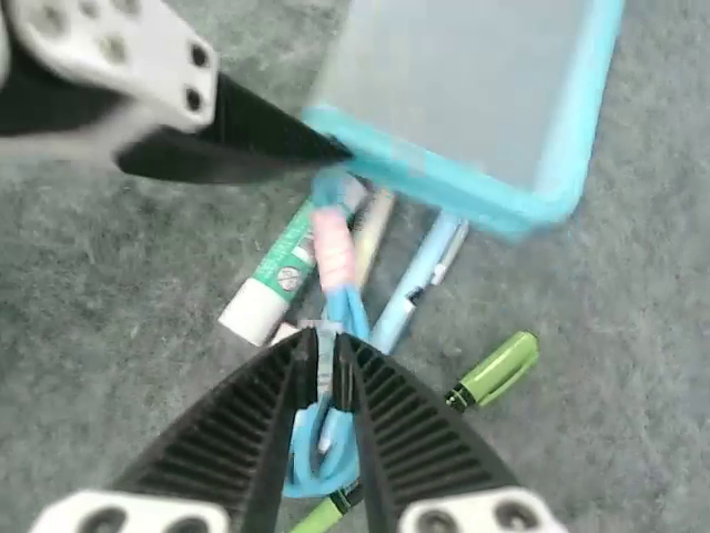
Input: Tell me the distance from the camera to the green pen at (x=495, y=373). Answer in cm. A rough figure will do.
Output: About 23 centimeters from the camera.
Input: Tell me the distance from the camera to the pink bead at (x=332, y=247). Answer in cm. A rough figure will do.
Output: About 20 centimeters from the camera.
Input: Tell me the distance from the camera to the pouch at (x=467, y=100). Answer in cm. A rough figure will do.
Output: About 23 centimeters from the camera.
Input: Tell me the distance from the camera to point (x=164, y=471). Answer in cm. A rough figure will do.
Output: About 8 centimeters from the camera.
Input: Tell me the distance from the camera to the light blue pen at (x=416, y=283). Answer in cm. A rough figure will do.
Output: About 22 centimeters from the camera.
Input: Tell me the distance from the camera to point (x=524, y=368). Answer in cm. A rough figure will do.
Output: About 23 centimeters from the camera.
